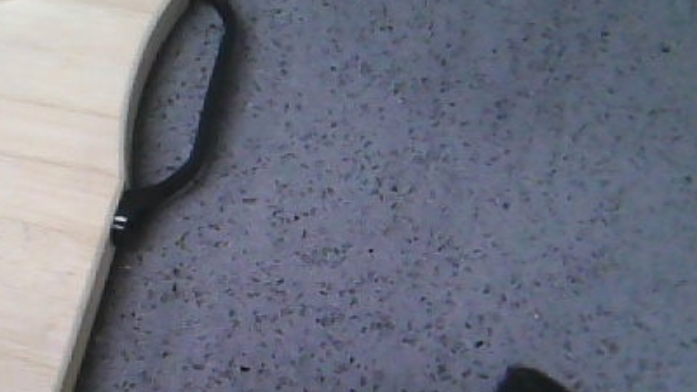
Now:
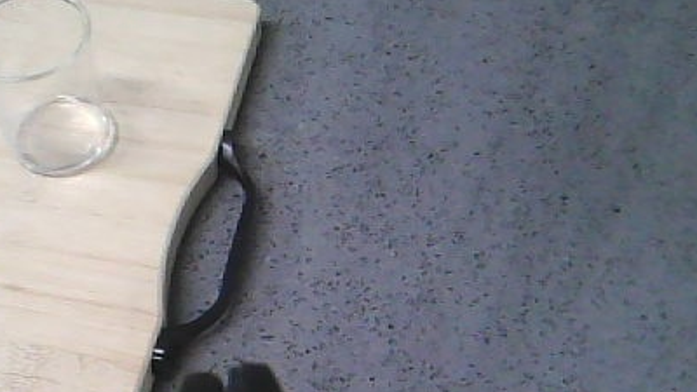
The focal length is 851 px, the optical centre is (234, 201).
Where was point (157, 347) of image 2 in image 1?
[119, 214]
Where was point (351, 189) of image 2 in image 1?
[351, 19]
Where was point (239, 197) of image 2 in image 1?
[216, 28]
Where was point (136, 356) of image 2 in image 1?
[93, 226]
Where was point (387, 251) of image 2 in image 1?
[393, 98]
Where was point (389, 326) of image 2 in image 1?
[392, 188]
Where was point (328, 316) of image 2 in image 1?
[321, 175]
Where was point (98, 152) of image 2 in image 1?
out of view
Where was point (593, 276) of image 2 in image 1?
[633, 129]
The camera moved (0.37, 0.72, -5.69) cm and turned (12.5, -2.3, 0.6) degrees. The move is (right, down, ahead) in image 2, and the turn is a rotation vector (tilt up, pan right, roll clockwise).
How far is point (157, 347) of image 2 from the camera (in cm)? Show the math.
Match in image 1: (119, 214)
Lens distortion: small
Without the rotation = (119, 214) rotated by (-12.5, 2.3, -0.6) degrees = (152, 404)
Disparity in y = 404 - 347 = 57 px
Pixels from centre = 404 - 201 = 203 px
Depth = (focal length × move down - pixels from centre × move ahead) / disparity = (851 × 0.72 - 203 × (-5.69)) / 57 = (612.72 - (-1155.07)) / 57 = 1767.79 / 57 = 31.0 cm
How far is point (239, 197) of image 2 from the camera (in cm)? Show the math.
Match in image 1: (216, 28)
Lens distortion: small
Without the rotation = (216, 28) rotated by (-12.5, 2.3, -0.6) degrees = (250, 216)
Disparity in y = 216 - 197 = 19 px
Pixels from centre = 216 - 201 = 15 px
Depth = (focal length × move down - pixels from centre × move ahead) / disparity = (851 × 0.72 - 15 × (-5.69)) / 19 = (612.72 - (-85.35)) / 19 = 698.07 / 19 = 36.7 cm
